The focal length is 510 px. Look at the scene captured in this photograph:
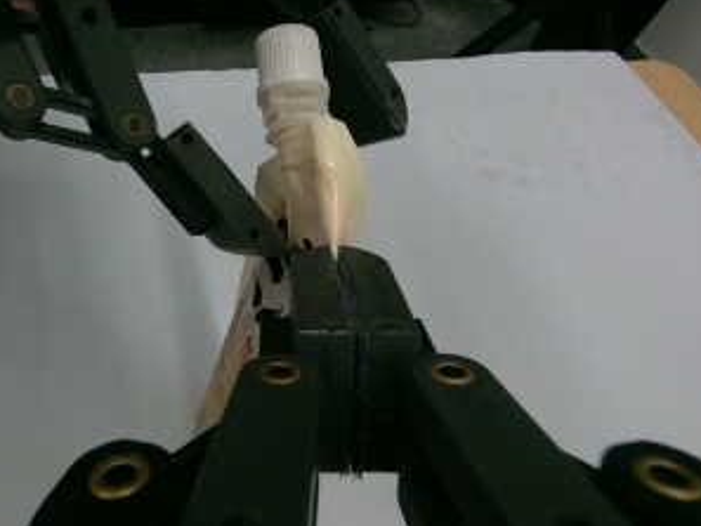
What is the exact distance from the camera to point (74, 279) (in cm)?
24.5

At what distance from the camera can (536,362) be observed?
277 millimetres

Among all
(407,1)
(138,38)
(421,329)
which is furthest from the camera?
(407,1)

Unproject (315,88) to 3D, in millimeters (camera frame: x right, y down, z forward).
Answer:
(-8, -37, 109)

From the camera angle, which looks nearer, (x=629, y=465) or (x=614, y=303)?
(x=629, y=465)

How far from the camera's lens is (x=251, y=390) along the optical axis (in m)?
0.07

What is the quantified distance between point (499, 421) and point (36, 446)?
0.691ft

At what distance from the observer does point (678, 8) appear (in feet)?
4.70

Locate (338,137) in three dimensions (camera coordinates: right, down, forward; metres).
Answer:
(-0.003, -0.025, 0.103)

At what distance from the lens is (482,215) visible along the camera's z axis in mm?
327

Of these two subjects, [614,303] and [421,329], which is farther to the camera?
[614,303]

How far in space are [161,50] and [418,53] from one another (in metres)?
0.72

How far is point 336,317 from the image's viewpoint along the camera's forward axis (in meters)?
0.08

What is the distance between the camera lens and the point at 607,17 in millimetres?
1308

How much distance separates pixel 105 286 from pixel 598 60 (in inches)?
16.89

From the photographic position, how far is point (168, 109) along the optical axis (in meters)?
0.32

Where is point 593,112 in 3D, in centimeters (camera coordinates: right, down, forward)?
(18.2, -11.5, 41.0)

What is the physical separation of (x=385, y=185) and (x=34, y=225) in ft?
0.67

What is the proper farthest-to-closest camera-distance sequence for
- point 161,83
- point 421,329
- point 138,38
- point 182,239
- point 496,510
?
point 138,38 > point 161,83 > point 182,239 > point 421,329 > point 496,510

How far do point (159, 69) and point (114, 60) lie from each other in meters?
1.32

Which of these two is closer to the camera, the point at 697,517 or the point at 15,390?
the point at 697,517

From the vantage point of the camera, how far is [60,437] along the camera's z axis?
0.20m

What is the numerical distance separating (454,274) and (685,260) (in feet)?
0.50
